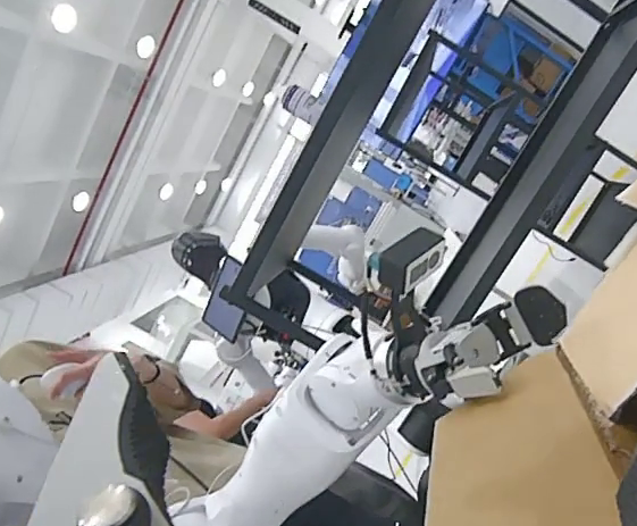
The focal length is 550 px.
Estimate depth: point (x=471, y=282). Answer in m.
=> 0.880 meters
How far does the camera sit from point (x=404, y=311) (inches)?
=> 19.6 inches
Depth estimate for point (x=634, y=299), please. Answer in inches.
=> 12.8 inches
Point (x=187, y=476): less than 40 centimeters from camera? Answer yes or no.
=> No
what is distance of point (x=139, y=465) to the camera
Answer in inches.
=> 3.7 inches
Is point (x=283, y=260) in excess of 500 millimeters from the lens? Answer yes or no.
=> Yes
